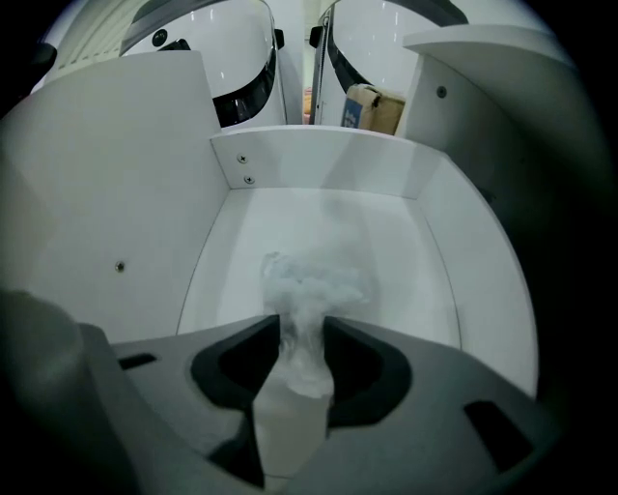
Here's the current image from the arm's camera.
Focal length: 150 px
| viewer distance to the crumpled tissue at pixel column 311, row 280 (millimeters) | 134 |
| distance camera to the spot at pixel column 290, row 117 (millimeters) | 676 |
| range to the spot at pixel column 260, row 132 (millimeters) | 128 |
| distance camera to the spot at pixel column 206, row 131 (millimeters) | 123 |
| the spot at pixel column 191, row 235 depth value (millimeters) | 133 |
